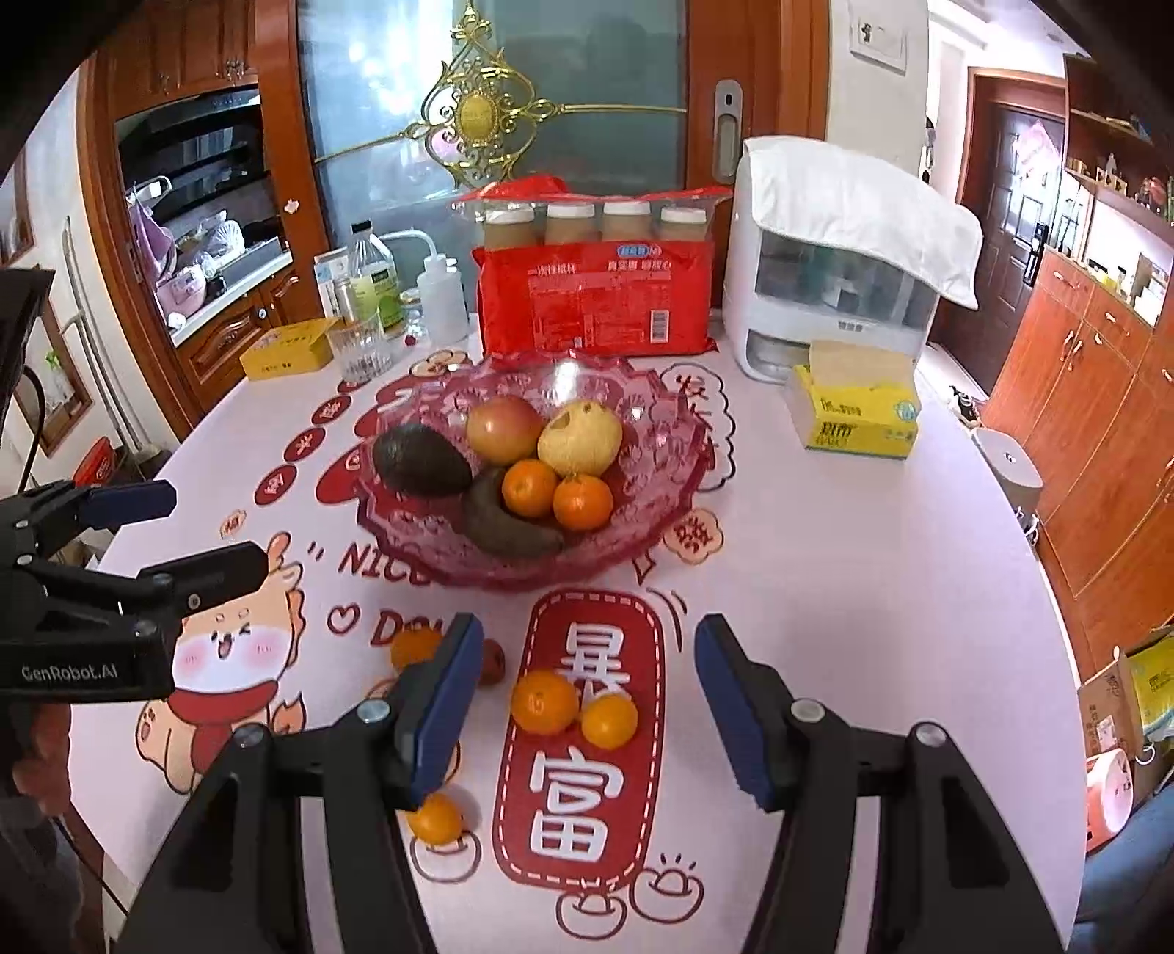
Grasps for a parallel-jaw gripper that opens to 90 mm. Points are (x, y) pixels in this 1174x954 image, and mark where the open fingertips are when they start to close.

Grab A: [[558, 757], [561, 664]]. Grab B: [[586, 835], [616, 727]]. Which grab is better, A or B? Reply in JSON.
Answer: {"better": "A", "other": "finger_hits_object"}

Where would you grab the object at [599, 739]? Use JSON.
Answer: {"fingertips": [[507, 699], [642, 740]]}

